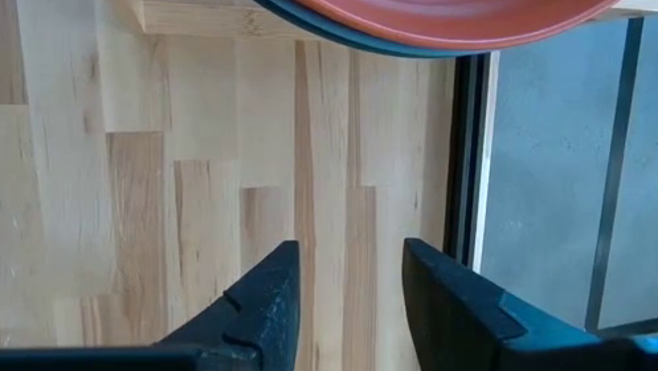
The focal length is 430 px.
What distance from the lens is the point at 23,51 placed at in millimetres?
262

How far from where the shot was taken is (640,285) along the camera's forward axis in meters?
1.85

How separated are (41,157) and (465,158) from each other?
32.0 cm

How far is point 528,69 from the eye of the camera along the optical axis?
1.44 meters

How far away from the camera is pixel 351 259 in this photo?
371 mm

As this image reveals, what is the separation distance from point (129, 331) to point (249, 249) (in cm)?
10.9

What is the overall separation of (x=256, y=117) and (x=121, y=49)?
0.332ft

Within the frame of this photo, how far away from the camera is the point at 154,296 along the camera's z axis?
0.32 m

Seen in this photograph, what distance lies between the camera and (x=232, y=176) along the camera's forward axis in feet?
1.06

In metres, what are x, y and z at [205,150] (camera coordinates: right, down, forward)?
(-0.090, -0.026, 0.312)

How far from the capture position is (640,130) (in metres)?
1.67

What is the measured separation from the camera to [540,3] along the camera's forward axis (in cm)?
12.9

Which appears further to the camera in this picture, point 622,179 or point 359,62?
point 622,179

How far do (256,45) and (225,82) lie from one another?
3.5 cm

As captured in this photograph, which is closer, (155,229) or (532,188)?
(155,229)

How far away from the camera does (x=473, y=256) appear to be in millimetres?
397

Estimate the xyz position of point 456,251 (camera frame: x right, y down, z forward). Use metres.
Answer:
(0.115, 0.059, 0.392)

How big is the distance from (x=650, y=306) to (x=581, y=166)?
0.82 m

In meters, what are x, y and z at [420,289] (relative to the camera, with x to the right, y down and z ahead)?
(0.019, 0.022, 0.091)

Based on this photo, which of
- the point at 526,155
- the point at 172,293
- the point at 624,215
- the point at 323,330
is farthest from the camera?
the point at 624,215

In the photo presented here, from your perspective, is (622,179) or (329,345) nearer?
(329,345)

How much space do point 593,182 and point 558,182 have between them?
177mm

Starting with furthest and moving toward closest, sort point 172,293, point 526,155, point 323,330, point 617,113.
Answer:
point 617,113
point 526,155
point 323,330
point 172,293
